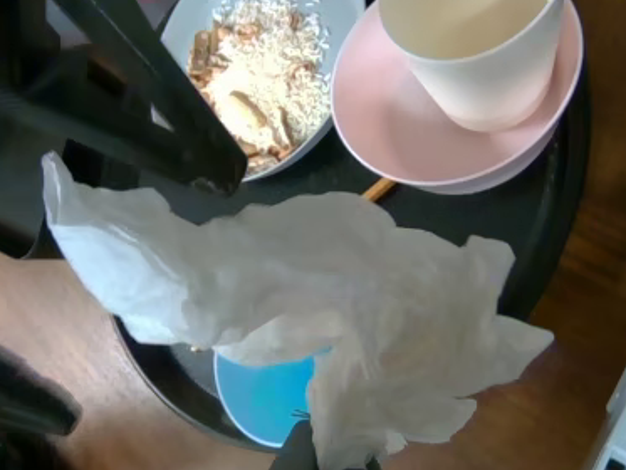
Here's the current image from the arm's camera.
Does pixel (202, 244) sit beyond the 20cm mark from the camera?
nope
